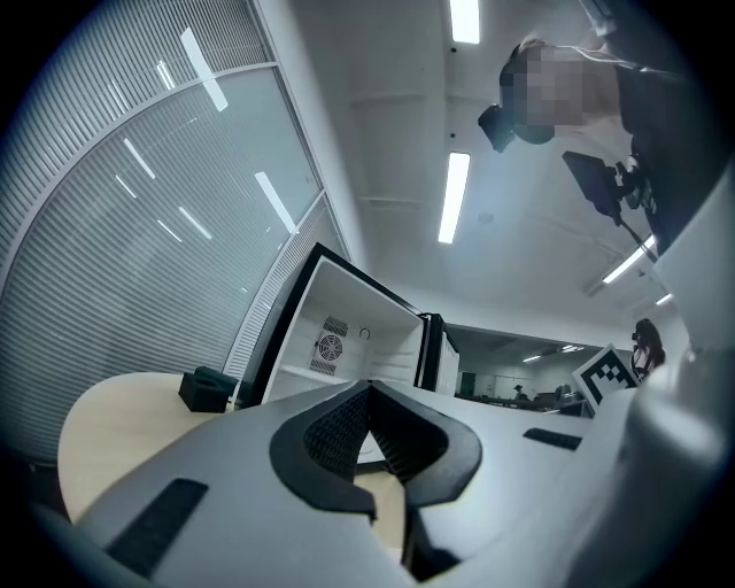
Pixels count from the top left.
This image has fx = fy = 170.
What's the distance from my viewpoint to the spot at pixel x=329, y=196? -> 60.5 inches
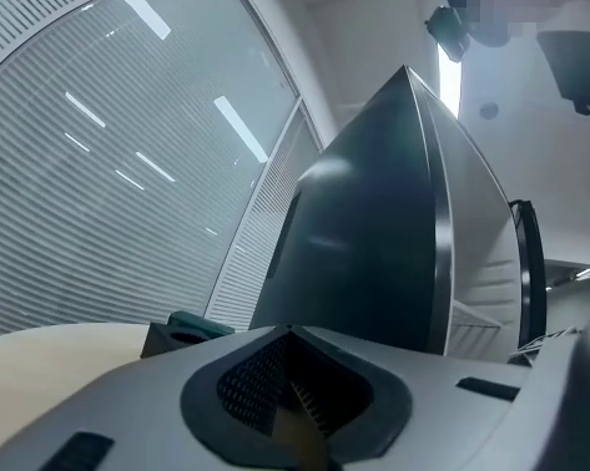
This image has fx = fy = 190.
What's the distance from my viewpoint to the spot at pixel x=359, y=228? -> 6.2 inches
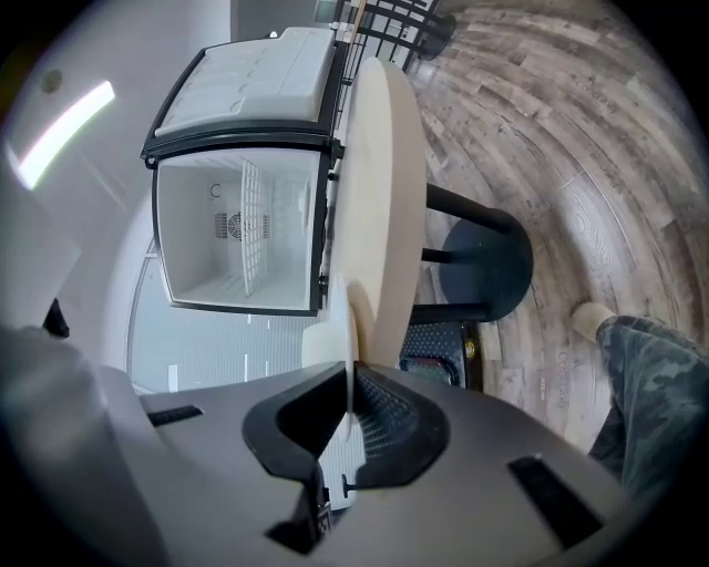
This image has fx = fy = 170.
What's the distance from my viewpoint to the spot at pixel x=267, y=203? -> 19.4 inches
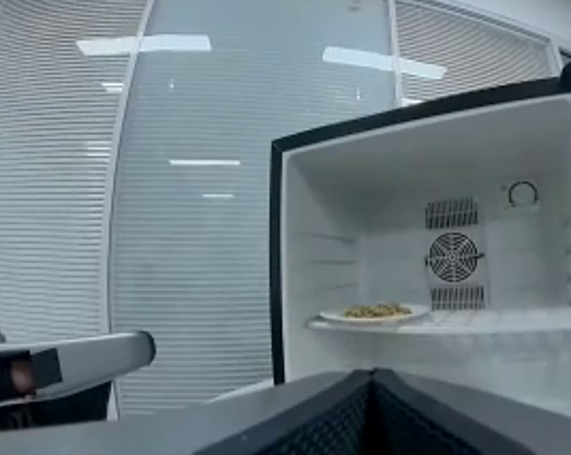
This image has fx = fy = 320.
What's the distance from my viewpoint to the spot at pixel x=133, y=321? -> 44.1 inches
